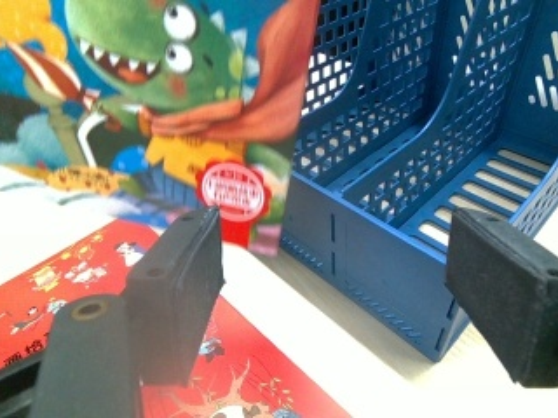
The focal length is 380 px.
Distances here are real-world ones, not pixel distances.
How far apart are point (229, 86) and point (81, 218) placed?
11.13 inches

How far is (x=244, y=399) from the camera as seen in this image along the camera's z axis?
19.4 cm

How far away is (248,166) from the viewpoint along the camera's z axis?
0.553ft

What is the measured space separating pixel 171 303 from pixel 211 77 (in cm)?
10.7

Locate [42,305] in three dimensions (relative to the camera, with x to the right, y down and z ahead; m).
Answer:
(-0.156, 0.064, 0.258)

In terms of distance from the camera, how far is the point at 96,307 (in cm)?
6.7

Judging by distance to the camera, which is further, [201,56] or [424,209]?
[424,209]

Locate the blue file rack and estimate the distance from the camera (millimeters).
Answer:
[475,166], 356 millimeters

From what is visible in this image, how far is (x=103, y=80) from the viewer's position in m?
0.163

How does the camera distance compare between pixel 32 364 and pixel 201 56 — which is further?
pixel 201 56

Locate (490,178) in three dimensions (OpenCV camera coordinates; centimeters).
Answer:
(20.1, -2.9, 34.6)

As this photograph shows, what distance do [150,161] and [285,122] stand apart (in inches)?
2.69

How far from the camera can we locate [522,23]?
29.3 cm

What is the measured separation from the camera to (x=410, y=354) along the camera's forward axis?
0.235m

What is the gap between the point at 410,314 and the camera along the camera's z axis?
22.1 centimetres

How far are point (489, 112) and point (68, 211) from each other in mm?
409

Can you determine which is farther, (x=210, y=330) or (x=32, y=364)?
(x=210, y=330)

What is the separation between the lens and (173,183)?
18.3 cm
